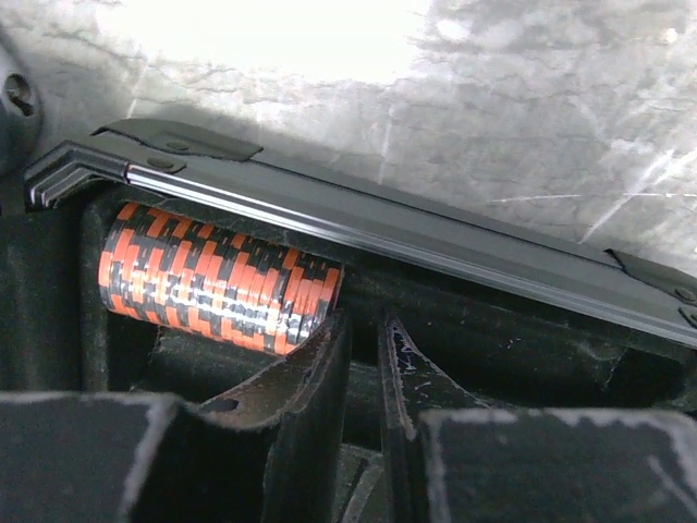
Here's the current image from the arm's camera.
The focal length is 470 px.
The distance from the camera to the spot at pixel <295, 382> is 9cm.
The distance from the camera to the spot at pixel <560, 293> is 12cm.
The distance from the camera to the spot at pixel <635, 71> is 14cm.
